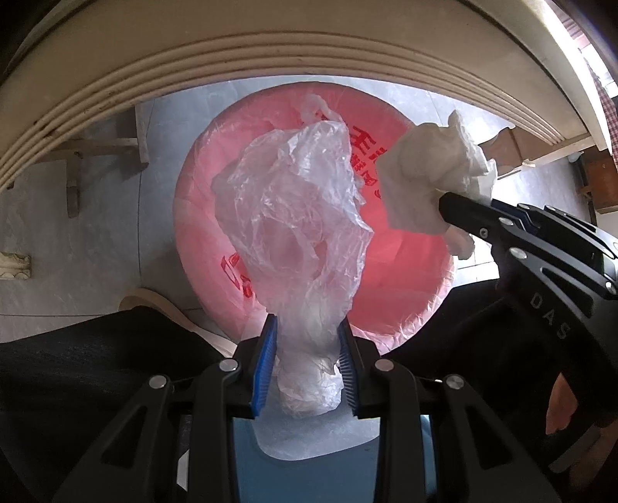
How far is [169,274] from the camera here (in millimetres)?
404

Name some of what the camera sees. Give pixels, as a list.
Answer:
- crumpled clear plastic bag [294,217]

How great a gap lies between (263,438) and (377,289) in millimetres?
422

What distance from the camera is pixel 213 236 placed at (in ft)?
0.665

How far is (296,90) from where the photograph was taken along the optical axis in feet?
0.590

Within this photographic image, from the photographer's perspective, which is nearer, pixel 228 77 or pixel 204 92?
pixel 228 77

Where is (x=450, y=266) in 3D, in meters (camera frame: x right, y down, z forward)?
(0.134, 0.005, 0.192)

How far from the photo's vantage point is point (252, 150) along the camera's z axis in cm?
10.0

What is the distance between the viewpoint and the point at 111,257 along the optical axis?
15.03 inches

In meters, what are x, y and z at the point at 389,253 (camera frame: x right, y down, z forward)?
(0.109, -0.010, 0.299)

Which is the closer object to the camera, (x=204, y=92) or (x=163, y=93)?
(x=163, y=93)

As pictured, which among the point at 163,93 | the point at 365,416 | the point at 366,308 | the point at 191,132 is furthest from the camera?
the point at 191,132

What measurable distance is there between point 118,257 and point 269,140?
476 millimetres

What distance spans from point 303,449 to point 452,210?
1.852 feet

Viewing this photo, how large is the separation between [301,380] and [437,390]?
0.227 ft

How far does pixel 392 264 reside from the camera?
0.915 ft

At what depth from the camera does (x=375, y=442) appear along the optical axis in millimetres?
246

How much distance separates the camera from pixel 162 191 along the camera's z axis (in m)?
0.407
